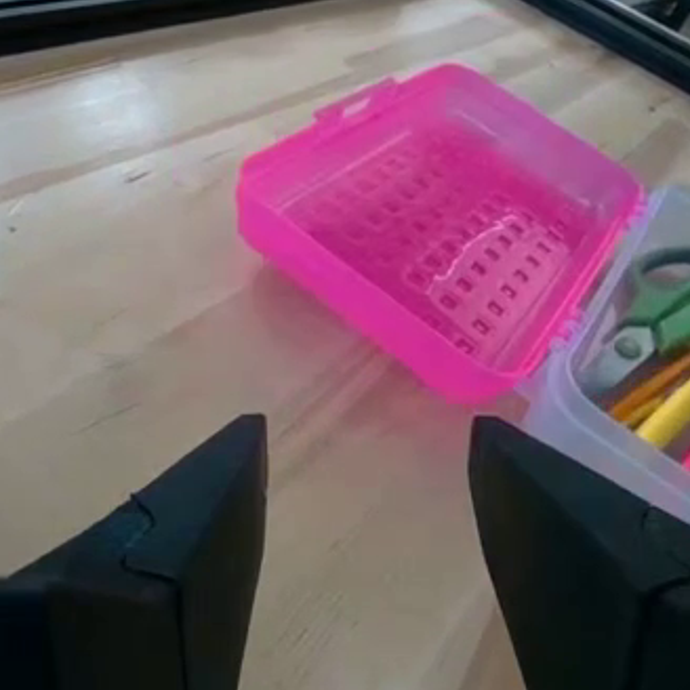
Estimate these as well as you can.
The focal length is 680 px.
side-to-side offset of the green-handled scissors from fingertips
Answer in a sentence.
I'd say 15.3 cm to the right.
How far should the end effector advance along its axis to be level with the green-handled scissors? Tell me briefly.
19.8 cm ahead.
